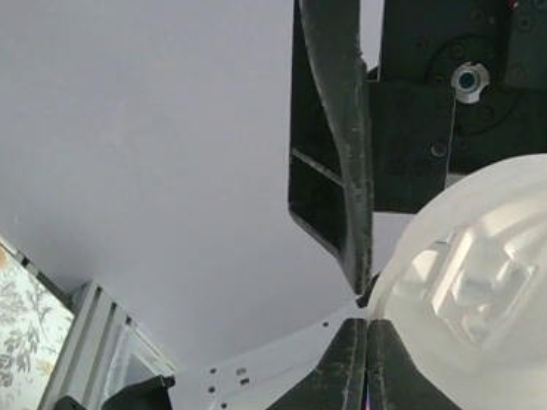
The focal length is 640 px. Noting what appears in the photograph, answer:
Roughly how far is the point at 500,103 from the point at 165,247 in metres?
0.681

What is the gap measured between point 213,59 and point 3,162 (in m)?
0.279

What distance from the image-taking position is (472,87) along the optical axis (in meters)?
0.245

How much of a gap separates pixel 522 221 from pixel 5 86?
2.412 feet

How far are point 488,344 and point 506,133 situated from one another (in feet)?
0.365

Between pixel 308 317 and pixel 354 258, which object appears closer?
pixel 354 258

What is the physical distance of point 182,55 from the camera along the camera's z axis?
772 mm

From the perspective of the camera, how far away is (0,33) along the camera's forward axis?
29.67 inches

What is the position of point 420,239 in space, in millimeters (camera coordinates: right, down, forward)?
(36, 8, 149)

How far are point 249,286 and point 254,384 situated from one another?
1.183 feet

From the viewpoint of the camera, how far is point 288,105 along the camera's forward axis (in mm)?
803

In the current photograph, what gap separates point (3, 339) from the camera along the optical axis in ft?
2.230

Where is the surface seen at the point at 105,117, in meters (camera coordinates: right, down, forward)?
(-0.193, -0.102, 0.800)

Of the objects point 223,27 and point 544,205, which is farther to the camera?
point 223,27

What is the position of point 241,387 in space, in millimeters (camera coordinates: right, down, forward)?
(-27, 160, 560)

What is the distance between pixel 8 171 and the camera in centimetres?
82.2

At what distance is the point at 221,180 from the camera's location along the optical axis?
2.764 feet

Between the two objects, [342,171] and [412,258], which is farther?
[342,171]

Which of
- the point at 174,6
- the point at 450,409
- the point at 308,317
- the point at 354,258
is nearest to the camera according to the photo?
the point at 450,409

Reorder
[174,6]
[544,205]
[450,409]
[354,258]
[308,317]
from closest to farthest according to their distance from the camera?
[450,409] < [544,205] < [354,258] < [174,6] < [308,317]

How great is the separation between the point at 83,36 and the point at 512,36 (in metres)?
0.622

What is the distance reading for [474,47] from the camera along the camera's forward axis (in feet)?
0.790

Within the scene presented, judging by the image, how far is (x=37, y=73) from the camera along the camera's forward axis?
30.47 inches
